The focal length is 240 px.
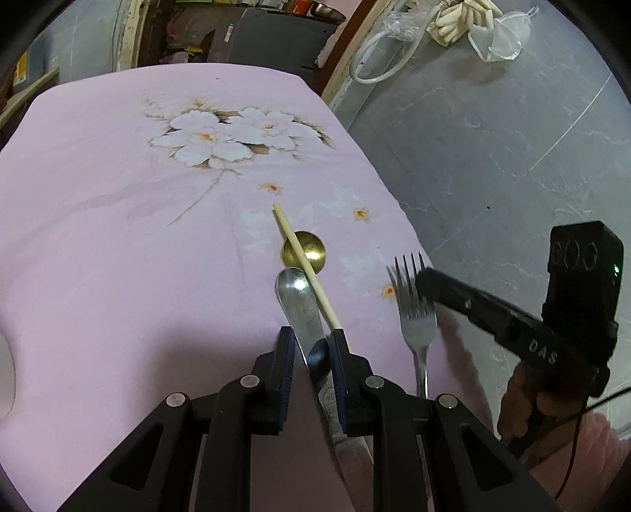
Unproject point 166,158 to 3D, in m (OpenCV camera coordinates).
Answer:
(-0.114, -0.092, 0.150)

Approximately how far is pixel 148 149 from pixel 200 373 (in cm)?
17.6

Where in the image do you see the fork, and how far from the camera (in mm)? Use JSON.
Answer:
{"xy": [414, 315], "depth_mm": 159}

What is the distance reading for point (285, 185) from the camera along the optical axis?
17.5 centimetres

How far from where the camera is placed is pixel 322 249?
0.15 metres

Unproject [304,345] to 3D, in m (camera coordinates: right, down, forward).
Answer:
(-0.004, 0.037, 0.124)

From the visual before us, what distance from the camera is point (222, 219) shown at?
5.53 inches

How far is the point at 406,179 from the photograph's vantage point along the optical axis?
0.68 meters

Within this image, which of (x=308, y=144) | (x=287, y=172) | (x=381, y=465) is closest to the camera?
(x=381, y=465)

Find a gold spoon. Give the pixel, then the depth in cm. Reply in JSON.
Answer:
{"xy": [315, 253], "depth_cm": 14.7}

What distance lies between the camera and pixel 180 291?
4.40 inches

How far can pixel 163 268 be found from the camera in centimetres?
11.3

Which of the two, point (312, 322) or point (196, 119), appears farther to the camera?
point (196, 119)

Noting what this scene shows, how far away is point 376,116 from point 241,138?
0.74 m

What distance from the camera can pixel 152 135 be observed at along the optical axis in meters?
0.15

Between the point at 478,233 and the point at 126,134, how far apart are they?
0.70m

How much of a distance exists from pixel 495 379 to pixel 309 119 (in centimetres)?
75.1

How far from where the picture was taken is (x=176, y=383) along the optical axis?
0.298 feet

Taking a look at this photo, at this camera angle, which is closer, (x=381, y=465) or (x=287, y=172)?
(x=381, y=465)
